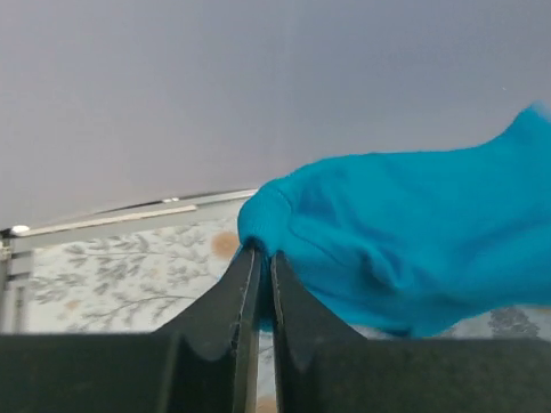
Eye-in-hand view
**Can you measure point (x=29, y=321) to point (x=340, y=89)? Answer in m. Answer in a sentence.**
The real-world distance between point (x=29, y=321) and point (x=340, y=89) is approximately 0.438 meters.

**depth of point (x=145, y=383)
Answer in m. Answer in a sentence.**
Seen from the camera, point (x=145, y=383) lies at a depth of 0.031 meters.

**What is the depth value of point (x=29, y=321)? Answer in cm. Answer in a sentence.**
Measured from the camera, point (x=29, y=321) is 50.1 centimeters away.

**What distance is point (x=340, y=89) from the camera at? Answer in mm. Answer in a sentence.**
The distance from the camera to point (x=340, y=89) is 495 millimeters.

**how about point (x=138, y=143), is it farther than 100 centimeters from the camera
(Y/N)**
N

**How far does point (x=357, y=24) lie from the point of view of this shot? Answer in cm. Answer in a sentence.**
In this image, the depth of point (x=357, y=24) is roughly 42.7 centimeters.

